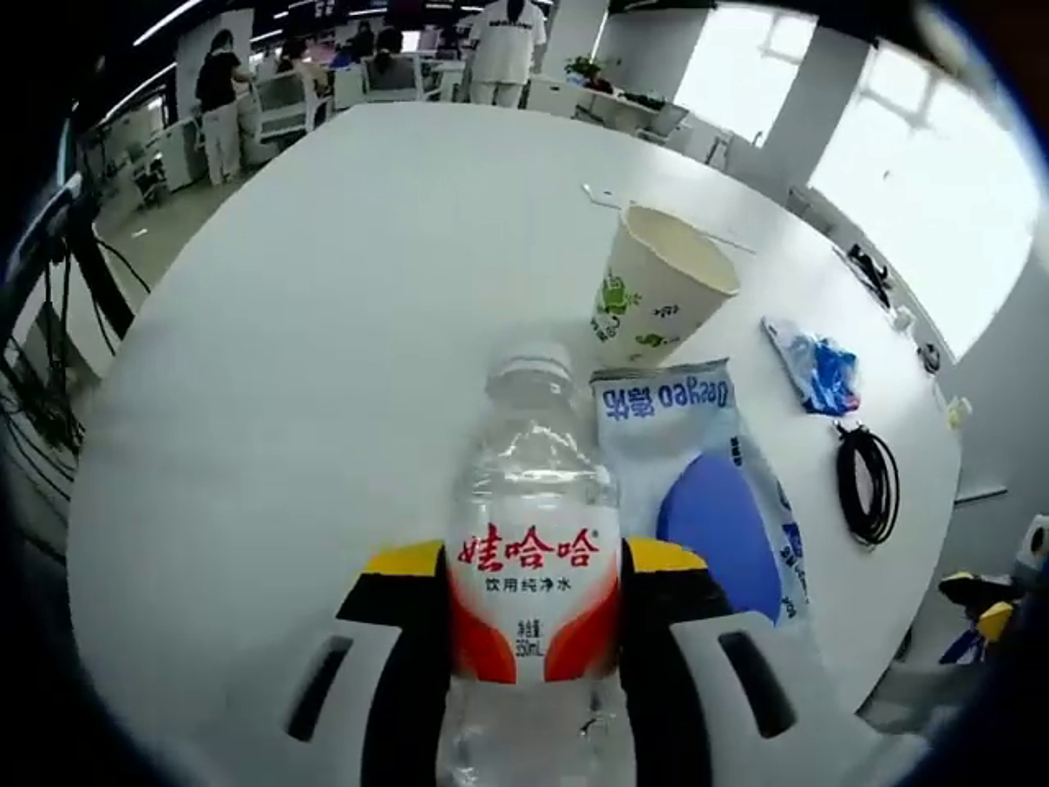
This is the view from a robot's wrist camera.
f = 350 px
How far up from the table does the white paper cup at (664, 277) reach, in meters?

~0.081 metres.

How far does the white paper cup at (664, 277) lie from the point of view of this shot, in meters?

~0.144 metres.

